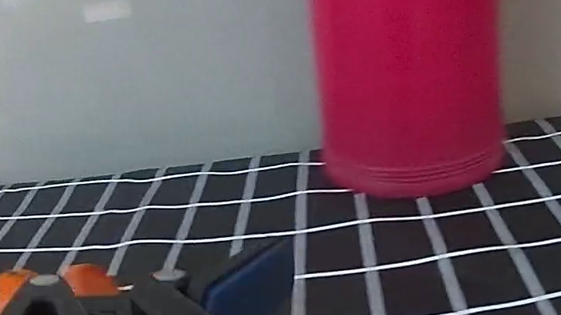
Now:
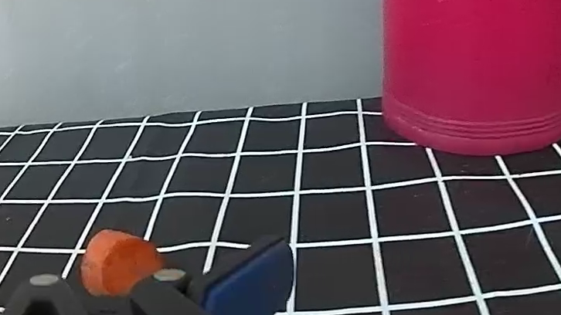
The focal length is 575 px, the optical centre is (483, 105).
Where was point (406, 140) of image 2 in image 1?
[341, 187]
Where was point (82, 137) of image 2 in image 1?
[60, 193]
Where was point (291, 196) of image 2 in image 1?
[237, 240]
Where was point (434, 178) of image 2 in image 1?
[362, 220]
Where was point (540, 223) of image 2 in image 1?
[452, 257]
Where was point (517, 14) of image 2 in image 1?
[430, 65]
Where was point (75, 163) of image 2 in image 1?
[53, 216]
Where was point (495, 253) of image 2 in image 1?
[407, 285]
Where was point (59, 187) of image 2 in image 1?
[40, 237]
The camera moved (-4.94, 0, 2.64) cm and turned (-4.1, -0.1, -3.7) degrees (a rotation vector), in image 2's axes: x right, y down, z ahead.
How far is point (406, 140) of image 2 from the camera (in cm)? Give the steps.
In image 1: (341, 187)
Lens distortion: small
Without the rotation = (341, 187) rotated by (4.1, 0.1, 3.7) degrees = (339, 136)
Disparity in x = 339 - 406 = -67 px
Pixels from centre = 339 - 483 = -144 px
Depth = (focal length * move right - pixels from centre * move ahead) / disparity = (575 * (-4.94) - (-144) * 2.64) / (-67) = (-2840.5 - (-380.16)) / (-67) = -2460.34 / (-67) = 36.7 cm
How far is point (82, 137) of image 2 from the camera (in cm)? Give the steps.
In image 1: (60, 193)
Lens distortion: too large to triangulate
Depth: about 33.4 cm
